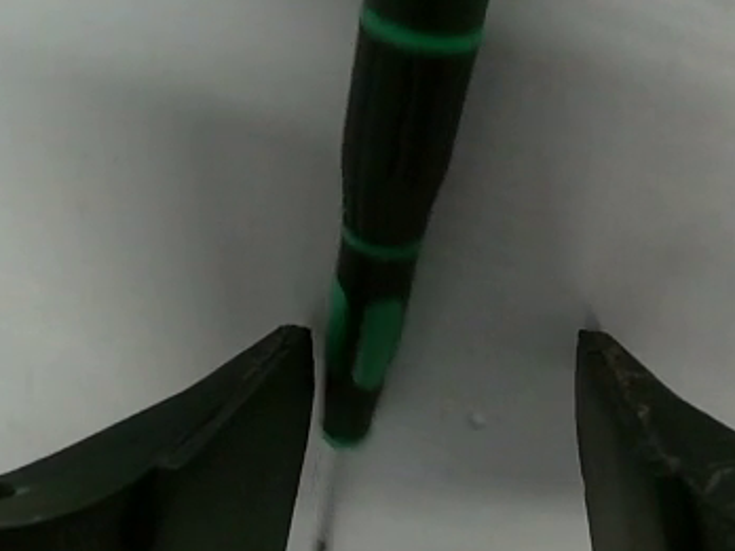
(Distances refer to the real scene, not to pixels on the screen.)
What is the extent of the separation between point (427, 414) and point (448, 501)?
0.025m

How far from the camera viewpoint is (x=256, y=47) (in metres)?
0.125

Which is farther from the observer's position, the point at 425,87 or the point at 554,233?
the point at 554,233

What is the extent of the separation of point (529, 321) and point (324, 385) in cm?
4.0

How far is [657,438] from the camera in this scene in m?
0.090

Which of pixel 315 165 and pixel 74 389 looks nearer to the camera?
pixel 315 165

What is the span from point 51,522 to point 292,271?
0.279ft

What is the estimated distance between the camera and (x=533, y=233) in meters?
0.134

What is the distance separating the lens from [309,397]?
0.147m

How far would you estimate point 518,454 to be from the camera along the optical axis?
164 millimetres

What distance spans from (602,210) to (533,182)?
0.48 inches

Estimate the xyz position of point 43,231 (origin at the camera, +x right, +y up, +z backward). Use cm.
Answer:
(-5.7, 0.8, -15.3)

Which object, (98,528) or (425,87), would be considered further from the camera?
(425,87)

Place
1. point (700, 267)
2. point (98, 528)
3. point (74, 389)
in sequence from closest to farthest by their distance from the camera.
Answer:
point (98, 528) → point (700, 267) → point (74, 389)

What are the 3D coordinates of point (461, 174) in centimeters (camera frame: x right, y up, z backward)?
(1.5, 1.6, -13.0)

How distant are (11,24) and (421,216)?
0.224ft

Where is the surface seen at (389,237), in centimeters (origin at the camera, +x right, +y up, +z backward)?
(0.4, 0.6, -12.6)

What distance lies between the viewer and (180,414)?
10.4 cm

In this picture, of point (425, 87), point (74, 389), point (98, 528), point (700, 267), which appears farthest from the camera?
point (74, 389)

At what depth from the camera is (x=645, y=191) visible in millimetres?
126

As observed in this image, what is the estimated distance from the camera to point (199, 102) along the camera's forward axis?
132 mm

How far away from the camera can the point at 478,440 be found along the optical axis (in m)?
0.164

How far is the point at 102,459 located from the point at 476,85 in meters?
0.071
